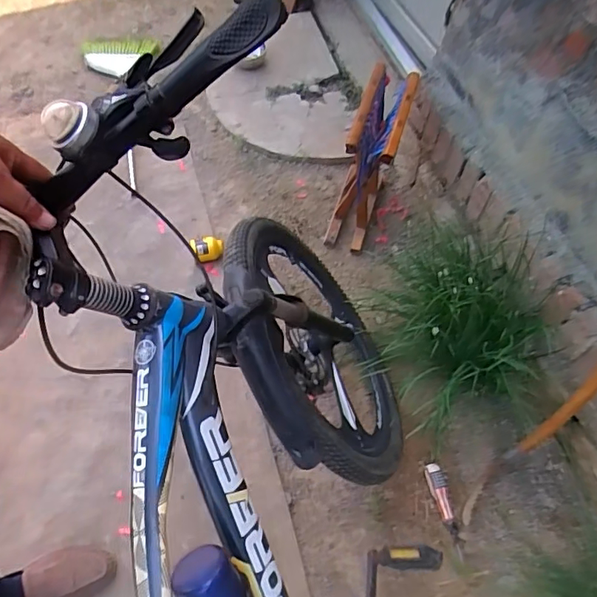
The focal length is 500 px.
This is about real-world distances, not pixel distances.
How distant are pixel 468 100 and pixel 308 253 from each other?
1.669ft

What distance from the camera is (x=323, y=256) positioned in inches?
52.36

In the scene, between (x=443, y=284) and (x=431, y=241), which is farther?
(x=431, y=241)

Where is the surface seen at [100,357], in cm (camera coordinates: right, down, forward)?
(-44.8, 13.3, 113.0)

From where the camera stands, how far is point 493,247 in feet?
3.643

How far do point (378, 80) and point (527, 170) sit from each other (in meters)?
0.391

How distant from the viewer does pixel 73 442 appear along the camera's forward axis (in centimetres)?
105.6

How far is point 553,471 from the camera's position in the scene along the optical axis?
1.044 m

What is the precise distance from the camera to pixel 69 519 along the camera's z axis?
98.3 cm

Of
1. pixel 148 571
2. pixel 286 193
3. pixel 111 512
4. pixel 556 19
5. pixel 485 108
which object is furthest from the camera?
pixel 286 193

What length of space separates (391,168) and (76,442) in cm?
107.9

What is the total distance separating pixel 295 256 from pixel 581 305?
0.562 meters

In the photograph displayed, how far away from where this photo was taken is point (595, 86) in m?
0.825

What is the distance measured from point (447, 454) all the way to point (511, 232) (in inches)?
19.21

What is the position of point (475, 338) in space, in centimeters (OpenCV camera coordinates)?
(34.0, 7.6, 96.0)

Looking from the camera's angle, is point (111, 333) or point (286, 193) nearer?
point (111, 333)

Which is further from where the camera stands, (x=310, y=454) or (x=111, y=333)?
(x=111, y=333)

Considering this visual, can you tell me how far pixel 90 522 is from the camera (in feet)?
3.196

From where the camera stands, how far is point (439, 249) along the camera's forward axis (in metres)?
1.254

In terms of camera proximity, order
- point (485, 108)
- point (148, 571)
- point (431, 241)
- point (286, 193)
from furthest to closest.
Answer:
point (286, 193) → point (431, 241) → point (485, 108) → point (148, 571)

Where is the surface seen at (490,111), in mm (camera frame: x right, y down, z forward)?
(418, -405, 1087)

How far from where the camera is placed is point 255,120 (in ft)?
5.062

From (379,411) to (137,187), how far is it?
0.908 meters
